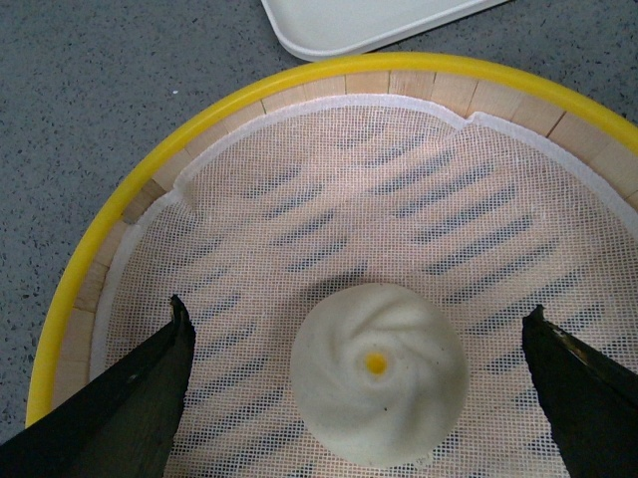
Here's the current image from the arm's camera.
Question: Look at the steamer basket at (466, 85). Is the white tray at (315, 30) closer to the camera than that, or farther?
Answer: Farther

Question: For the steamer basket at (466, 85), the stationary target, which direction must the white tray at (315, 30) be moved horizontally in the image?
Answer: Right

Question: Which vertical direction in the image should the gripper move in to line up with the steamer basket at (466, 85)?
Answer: Up

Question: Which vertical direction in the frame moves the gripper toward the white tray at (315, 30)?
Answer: Up

